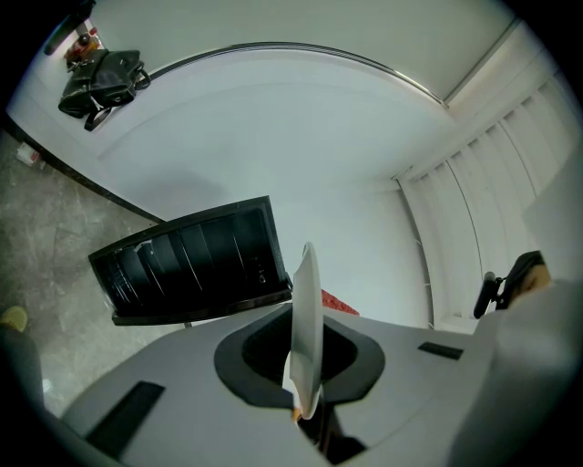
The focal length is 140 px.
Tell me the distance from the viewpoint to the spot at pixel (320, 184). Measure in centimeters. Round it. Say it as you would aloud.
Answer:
one hundred twenty-six centimetres
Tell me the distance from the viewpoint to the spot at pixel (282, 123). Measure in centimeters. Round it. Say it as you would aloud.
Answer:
fifty-five centimetres
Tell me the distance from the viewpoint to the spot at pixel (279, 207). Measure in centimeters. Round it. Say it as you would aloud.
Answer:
one hundred twenty-four centimetres
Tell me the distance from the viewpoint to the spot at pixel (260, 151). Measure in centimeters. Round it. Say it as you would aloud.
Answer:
sixty-nine centimetres
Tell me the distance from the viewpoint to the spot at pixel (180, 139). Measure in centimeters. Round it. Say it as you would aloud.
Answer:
forty-three centimetres
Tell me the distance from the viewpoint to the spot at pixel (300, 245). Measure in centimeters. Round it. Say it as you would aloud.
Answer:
one hundred twenty-two centimetres
